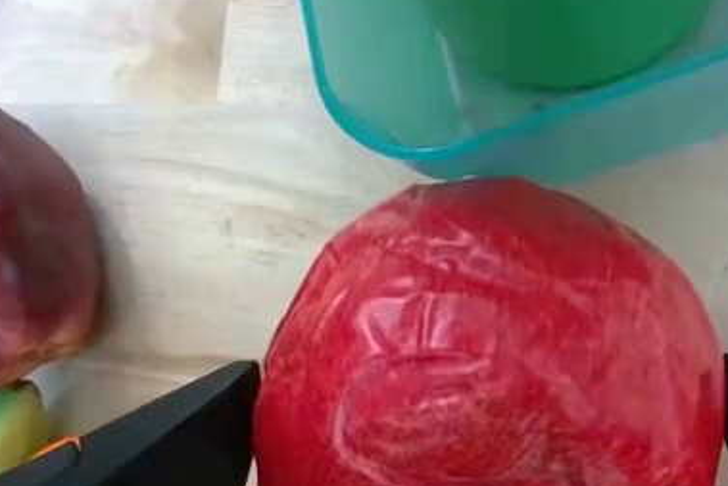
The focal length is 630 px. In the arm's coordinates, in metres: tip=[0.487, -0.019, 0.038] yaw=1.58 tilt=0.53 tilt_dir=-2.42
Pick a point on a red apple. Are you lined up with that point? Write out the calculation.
Red apple: at (486, 406)
Spot straight below the gripper: (504, 395)
Gap right in the image ≈ 0.008 m (as if seen from straight overhead; perspective puts the point's pixel left of the landing spot)
Gap up in the image ≈ 0.004 m
Image right, in the arm's axes = (cos(yaw), sin(yaw)) = (cos(1.58), sin(1.58)) = (-0.009, 1.000)
Image up, in the arm's axes = (-sin(yaw), cos(yaw)) = (-1.000, -0.009)
Move = gap right × image right + gap up × image up = 0.008 × (-0.009, 1.000) + 0.004 × (-1.000, -0.009) = (-0.004, 0.008) m
New position = tip + move = (0.487, -0.019) + (-0.004, 0.008) = (0.483, -0.011) m
Length of the move = √((-0.004)² + 0.008²) = 0.009 m
Lined up (within 0.02 m)? 0.009 < 0.02, so yes
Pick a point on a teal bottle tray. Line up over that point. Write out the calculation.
Teal bottle tray: at (640, 87)
Spot straight below the gripper: (504, 395)
Gap right in the image ≈ 0.024 m
Gap up in the image ≈ 0.044 m
Image right, in the arm's axes = (cos(yaw), sin(yaw)) = (cos(1.58), sin(1.58)) = (-0.009, 1.000)
Image up, in the arm's axes = (-sin(yaw), cos(yaw)) = (-1.000, -0.009)
Move = gap right × image right + gap up × image up = 0.024 × (-0.009, 1.000) + 0.044 × (-1.000, -0.009) = (-0.044, 0.024) m
New position = tip + move = (0.487, -0.019) + (-0.044, 0.024) = (0.443, 0.005) m
Length of the move = √((-0.044)² + 0.024²) = 0.050 m
Lined up to begin with (within 0.02 m)? 0.050 ≥ 0.02, so no
